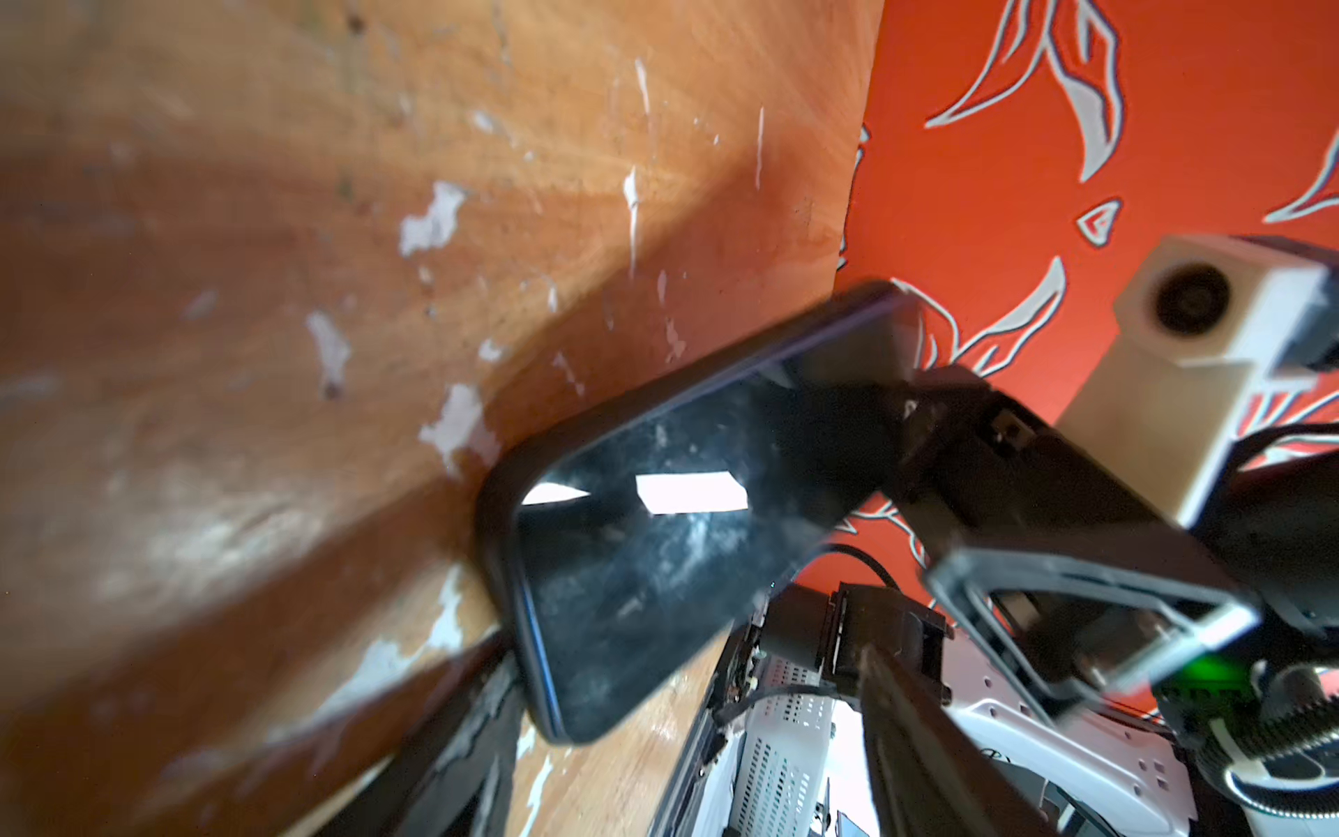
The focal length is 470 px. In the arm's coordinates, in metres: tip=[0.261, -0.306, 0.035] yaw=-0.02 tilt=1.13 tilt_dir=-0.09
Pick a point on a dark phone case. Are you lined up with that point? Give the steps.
Dark phone case: at (876, 300)
Where the gripper would land if lowered vertically: (619, 646)
Offset right in the image ≈ 0.091 m
Offset up in the image ≈ 0.048 m
Image right, in the arm's axes = (cos(yaw), sin(yaw)) = (cos(-0.02), sin(-0.02)) = (1.000, -0.020)
Image up, in the arm's axes = (-sin(yaw), cos(yaw)) = (0.020, 1.000)
Move = offset right * image right + offset up * image up = 0.091 * (1.000, -0.020) + 0.048 * (0.020, 1.000) = (0.092, 0.046) m
New position = tip + move = (0.261, -0.306) + (0.092, 0.046) = (0.353, -0.260) m
Distance to move = sqrt(0.092^2 + 0.046^2) = 0.103 m
Lined up (within 0.02 m)? 0.103 >= 0.02, so no
